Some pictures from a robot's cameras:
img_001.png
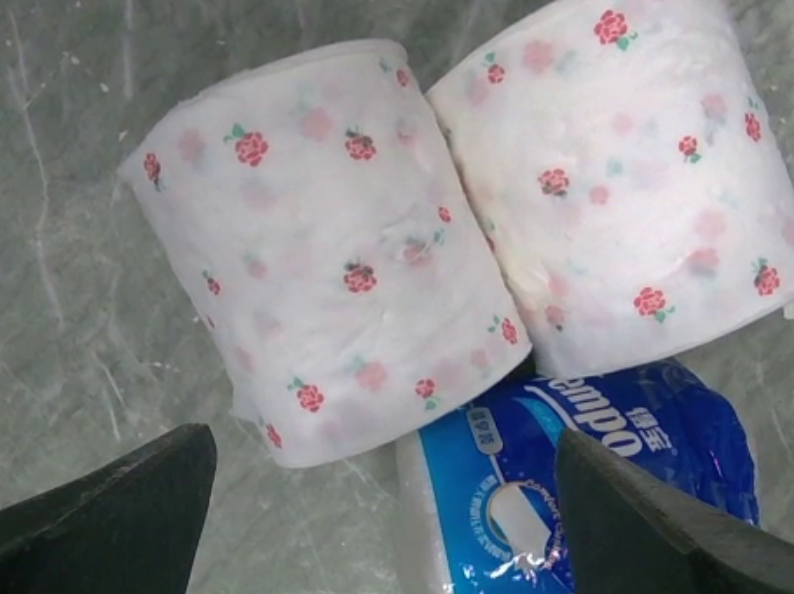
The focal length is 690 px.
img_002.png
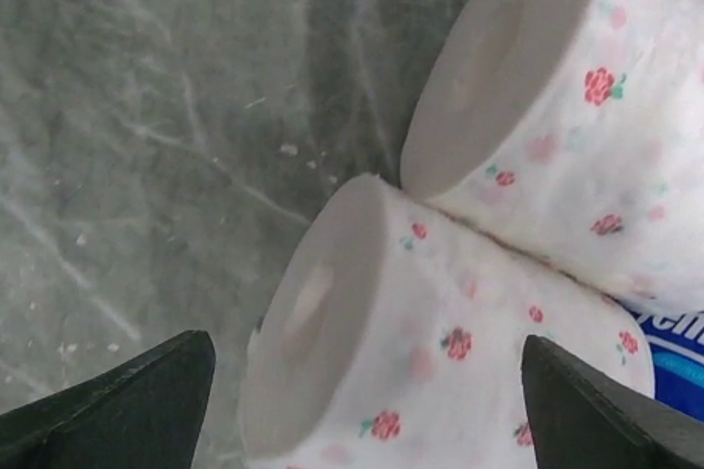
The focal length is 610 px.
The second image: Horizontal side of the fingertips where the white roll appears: right
